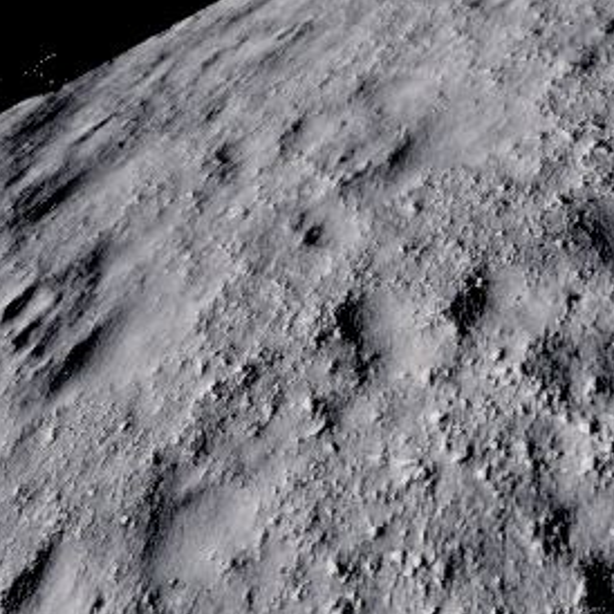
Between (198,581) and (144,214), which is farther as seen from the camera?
(144,214)

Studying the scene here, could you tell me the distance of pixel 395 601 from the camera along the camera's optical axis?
15.5 feet

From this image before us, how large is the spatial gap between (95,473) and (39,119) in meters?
10.1

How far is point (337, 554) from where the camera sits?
5068 millimetres

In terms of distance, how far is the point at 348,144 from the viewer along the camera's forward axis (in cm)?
844

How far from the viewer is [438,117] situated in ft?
26.4

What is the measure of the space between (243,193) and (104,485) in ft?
12.5

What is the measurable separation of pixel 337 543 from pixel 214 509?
105 centimetres

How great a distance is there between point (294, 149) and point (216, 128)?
74.5 inches

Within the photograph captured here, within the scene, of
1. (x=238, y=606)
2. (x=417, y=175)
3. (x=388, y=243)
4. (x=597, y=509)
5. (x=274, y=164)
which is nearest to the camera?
(x=597, y=509)

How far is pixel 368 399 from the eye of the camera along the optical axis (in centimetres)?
579

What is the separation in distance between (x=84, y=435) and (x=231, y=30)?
927 cm

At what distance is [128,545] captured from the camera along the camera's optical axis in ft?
18.9

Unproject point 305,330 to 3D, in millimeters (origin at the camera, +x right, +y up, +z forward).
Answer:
(-40, -156, 6577)

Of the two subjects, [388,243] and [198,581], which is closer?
[198,581]

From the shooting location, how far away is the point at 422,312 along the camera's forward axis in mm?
6175

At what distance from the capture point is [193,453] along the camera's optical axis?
20.1 feet

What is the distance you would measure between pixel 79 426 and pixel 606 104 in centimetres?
593

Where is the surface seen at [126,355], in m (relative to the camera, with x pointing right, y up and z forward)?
(-1.86, -0.44, 7.37)

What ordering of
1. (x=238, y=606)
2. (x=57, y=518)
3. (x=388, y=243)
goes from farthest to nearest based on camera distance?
1. (x=388, y=243)
2. (x=57, y=518)
3. (x=238, y=606)

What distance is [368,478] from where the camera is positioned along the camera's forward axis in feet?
17.5

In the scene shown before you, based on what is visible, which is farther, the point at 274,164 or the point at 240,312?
the point at 274,164

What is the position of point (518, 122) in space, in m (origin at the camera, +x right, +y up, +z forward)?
(2.16, 1.95, 7.40)
